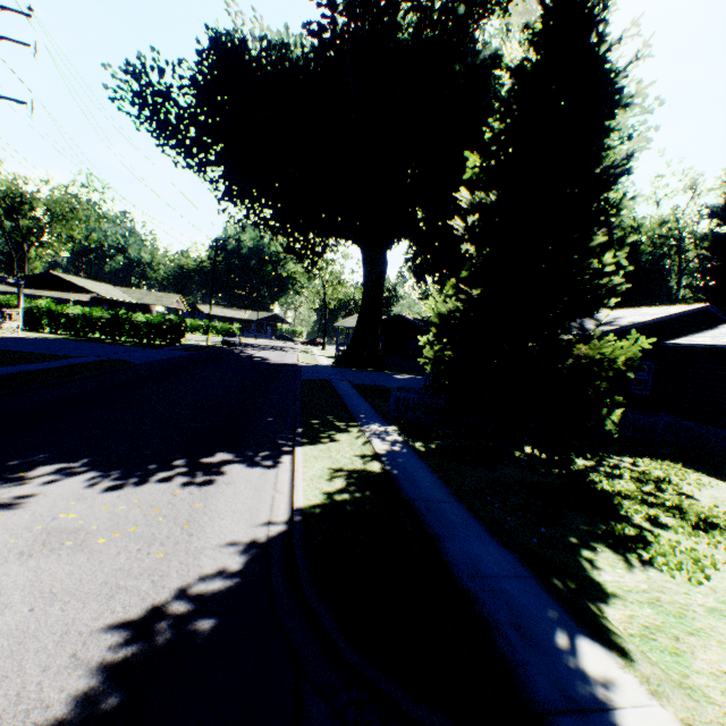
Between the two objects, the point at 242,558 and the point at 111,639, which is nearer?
the point at 111,639

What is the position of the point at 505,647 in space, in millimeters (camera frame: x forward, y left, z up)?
(3697, -1450, -2894)

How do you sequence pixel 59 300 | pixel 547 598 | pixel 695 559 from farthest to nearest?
pixel 59 300 > pixel 695 559 > pixel 547 598

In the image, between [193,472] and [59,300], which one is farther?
[59,300]

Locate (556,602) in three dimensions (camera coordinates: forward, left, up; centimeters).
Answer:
(447, -238, -296)

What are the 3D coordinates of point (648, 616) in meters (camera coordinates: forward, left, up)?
(4.59, -3.60, -3.20)

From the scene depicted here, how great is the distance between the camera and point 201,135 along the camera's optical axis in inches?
1104

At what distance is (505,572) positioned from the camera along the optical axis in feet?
16.3

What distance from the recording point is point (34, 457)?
7.04 meters

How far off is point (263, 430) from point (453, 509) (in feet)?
20.3

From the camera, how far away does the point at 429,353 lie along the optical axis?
462 inches

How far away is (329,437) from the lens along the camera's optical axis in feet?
34.4

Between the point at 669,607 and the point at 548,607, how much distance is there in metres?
1.93

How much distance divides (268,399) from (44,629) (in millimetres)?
12084

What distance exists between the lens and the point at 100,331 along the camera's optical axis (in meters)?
35.8

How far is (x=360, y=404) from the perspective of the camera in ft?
53.5

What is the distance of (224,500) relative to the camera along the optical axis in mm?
6254

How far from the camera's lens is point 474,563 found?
511cm

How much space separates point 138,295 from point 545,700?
226 ft

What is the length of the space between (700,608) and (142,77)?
131 ft

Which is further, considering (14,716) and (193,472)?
(193,472)

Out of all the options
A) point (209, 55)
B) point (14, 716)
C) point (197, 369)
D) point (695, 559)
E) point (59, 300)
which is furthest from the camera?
point (59, 300)

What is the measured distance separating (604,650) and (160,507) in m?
6.12
